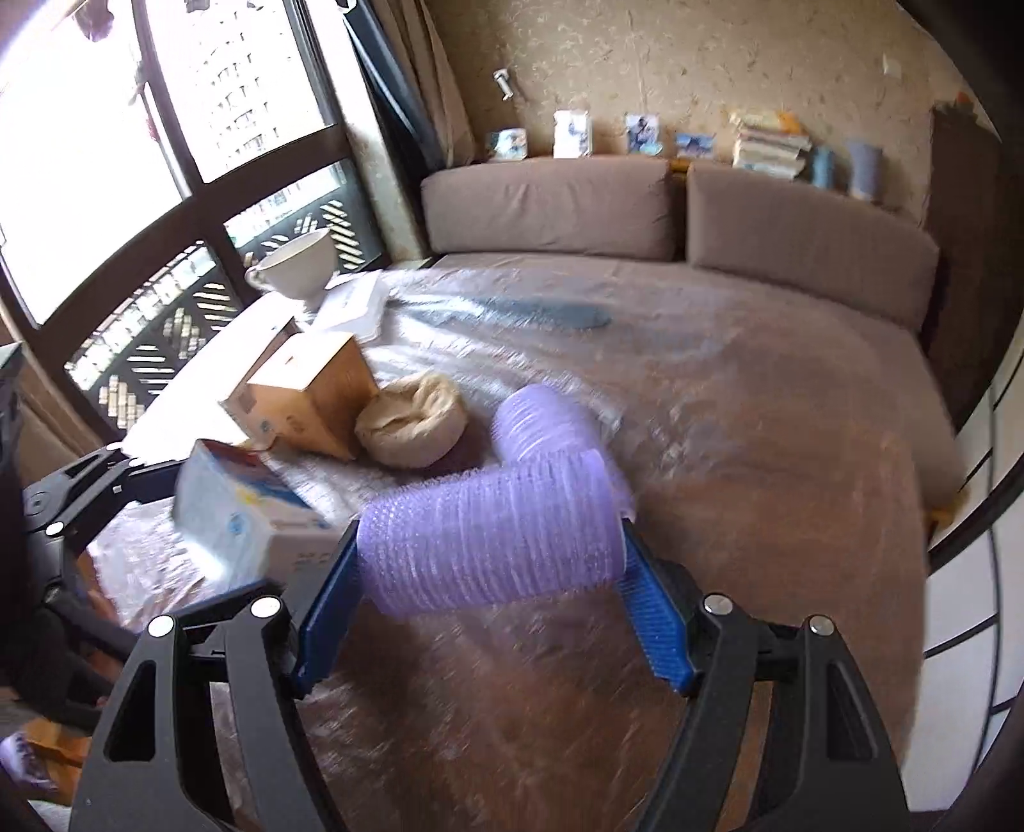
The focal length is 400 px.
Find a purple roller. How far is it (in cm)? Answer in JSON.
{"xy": [535, 527], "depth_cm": 9.2}
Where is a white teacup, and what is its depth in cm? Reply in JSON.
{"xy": [300, 270], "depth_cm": 33.4}
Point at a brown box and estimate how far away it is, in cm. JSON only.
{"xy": [311, 391], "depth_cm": 18.0}
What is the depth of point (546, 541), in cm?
9.1
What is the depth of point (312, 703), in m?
0.127
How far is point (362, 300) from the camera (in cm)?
30.0
